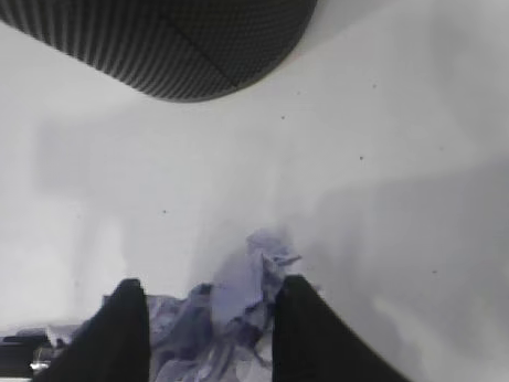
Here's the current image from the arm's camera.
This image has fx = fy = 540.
1. For a student exercise: find the displacement, in the gripper frame, from the fingertips to the pen holder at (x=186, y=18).
0.1 in left, then 2.3 in up, then 0.4 in forward
